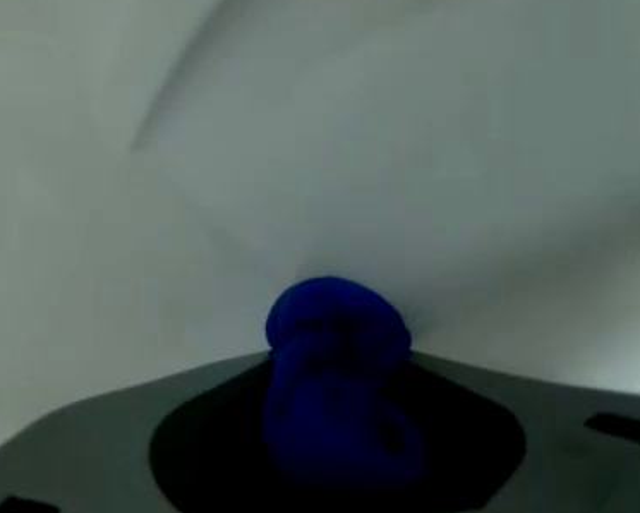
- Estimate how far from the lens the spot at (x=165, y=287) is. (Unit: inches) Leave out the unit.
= 4
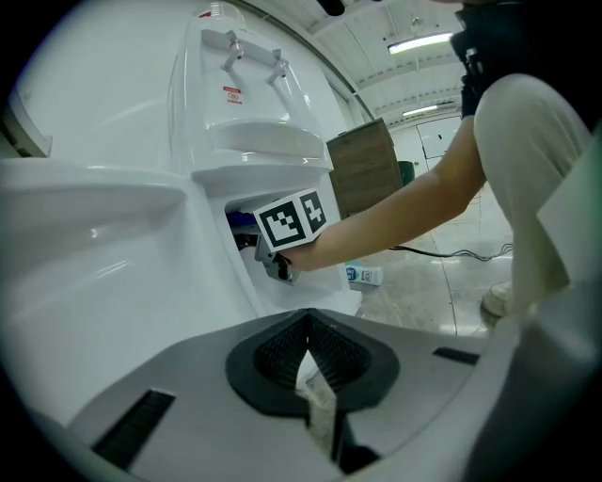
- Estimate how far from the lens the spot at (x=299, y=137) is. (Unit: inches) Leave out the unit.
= 8
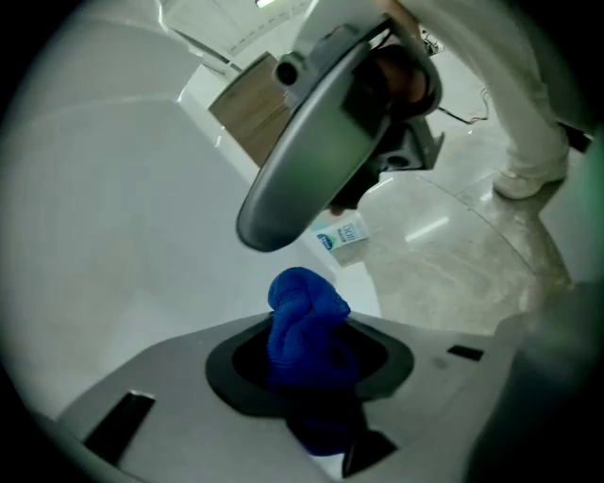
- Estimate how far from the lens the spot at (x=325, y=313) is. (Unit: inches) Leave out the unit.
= 3
